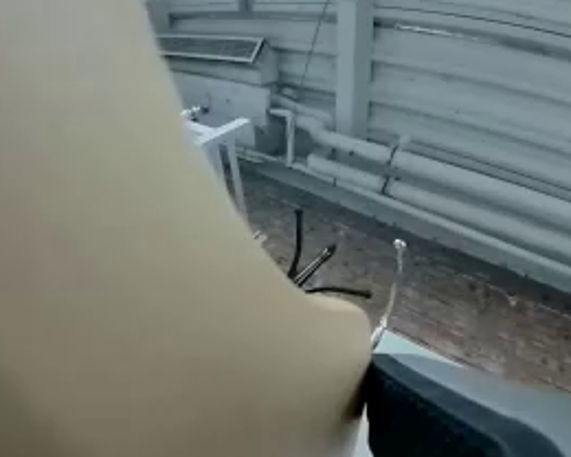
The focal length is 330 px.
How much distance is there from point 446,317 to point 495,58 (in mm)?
1193

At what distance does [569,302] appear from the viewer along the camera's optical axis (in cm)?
118.6

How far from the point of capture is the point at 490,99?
1338 millimetres

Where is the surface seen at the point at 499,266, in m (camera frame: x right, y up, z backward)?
(1.020, -0.205, -1.405)

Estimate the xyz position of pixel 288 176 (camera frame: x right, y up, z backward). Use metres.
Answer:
(0.019, 0.336, -2.152)

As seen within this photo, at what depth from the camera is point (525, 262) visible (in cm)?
132.5

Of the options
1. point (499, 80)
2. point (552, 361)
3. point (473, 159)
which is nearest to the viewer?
point (552, 361)

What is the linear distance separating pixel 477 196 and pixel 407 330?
0.665m

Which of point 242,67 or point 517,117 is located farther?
point 242,67

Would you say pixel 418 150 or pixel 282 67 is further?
pixel 282 67

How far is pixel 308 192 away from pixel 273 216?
0.299 metres

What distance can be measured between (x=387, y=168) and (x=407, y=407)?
156.1 cm

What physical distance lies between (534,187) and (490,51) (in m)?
0.708

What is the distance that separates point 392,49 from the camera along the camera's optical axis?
5.006 feet

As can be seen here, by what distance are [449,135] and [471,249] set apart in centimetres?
61.6

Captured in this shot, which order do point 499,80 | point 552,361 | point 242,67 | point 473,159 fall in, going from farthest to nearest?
point 242,67
point 473,159
point 499,80
point 552,361

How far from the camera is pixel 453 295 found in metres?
1.326

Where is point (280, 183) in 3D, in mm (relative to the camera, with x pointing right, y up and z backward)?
(-37, 287, -2116)

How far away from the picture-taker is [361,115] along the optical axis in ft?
5.854

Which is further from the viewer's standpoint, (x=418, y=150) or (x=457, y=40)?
(x=418, y=150)

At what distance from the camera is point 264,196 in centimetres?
200.9

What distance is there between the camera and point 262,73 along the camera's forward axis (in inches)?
74.69

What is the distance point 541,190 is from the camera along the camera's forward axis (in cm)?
134.6
